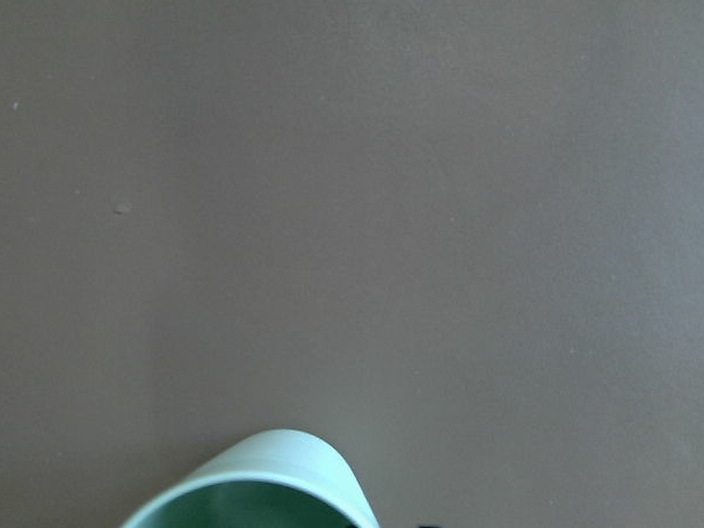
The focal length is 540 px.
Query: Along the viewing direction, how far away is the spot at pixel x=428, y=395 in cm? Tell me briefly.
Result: It's 20.6 centimetres away.
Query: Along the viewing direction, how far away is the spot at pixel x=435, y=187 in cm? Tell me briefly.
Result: It's 21.0 centimetres away.
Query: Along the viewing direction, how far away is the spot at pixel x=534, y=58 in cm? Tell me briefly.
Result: It's 21.3 centimetres away.
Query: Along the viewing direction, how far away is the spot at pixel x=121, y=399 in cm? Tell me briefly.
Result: It's 20.4 centimetres away.
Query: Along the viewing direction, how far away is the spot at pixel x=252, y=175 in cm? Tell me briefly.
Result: It's 20.9 centimetres away.
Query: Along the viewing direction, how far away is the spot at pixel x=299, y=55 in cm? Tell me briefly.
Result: It's 21.1 centimetres away.
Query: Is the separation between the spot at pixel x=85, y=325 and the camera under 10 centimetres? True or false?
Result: False
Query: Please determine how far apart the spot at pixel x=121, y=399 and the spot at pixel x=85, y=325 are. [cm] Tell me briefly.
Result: Best guess: 3.2 centimetres.
